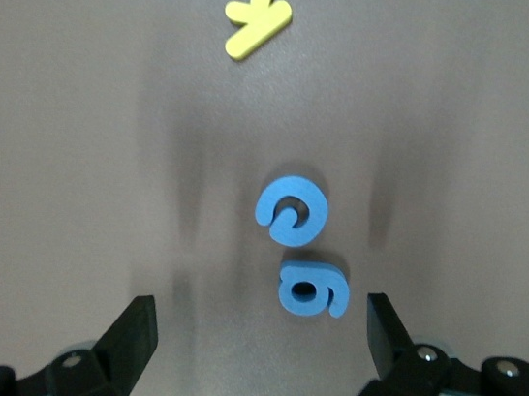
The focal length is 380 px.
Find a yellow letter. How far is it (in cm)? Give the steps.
Location: (257, 15)
Edges: (237, 1), (267, 40)
Apparent size = sqrt((267 - 237)**2 + (40 - 1)**2) = 49 px
True size ~ 2.1 cm
Depth = focal length * true size / apparent size = 380 * 2.1 / 49 = 16.3 cm
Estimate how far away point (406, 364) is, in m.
0.101
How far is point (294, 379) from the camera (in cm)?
18.4
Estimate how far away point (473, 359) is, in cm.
18.1
